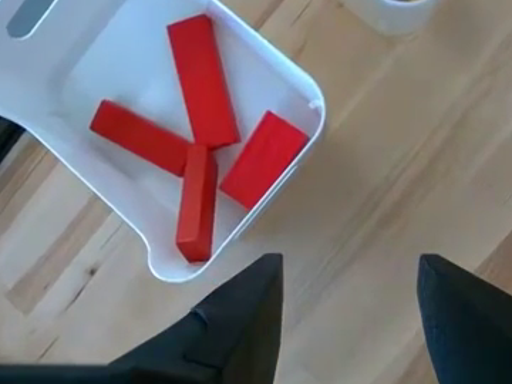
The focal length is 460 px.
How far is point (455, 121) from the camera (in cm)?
31.1
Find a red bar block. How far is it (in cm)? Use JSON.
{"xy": [191, 32], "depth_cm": 31.6}
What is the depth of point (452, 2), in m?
0.310
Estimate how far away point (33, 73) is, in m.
0.315
